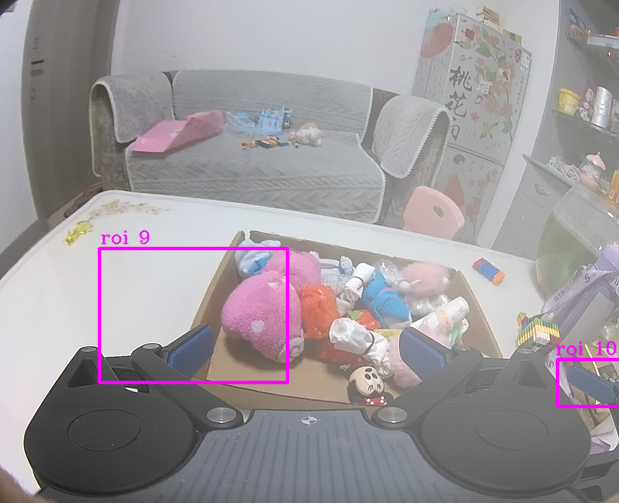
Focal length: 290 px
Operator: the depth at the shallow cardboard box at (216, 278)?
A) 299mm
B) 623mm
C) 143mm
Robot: A)
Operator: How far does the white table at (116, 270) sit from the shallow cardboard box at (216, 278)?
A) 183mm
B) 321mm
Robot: A)
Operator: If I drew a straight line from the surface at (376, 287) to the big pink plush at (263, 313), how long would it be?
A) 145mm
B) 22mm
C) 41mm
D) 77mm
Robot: A)
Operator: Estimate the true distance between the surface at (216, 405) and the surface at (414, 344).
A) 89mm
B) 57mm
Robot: A)
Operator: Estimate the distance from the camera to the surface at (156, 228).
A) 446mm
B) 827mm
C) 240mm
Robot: A)
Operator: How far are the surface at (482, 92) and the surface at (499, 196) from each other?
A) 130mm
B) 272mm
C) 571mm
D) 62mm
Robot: C)
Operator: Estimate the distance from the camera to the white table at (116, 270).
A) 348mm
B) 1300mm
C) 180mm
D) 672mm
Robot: A)
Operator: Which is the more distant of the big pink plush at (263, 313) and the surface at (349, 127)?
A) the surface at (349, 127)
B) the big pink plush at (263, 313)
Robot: A)
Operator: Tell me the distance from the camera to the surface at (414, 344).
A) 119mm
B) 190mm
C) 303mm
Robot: A)
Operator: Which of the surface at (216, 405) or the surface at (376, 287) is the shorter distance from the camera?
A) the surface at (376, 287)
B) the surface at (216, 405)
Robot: B)
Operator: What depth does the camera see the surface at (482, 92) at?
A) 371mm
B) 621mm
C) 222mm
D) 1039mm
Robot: D)
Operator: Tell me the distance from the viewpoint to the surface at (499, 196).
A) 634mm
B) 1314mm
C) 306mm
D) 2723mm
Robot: B)
